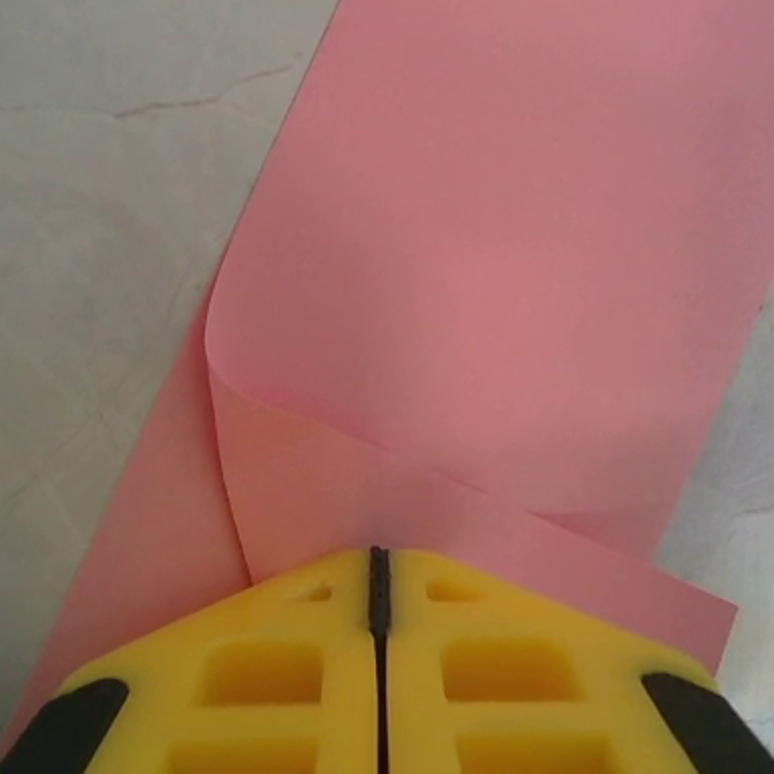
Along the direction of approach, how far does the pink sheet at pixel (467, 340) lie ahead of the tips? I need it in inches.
about 0.6 inches
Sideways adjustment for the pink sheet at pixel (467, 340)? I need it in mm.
right 11 millimeters
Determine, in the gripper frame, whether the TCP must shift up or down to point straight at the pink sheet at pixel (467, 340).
up
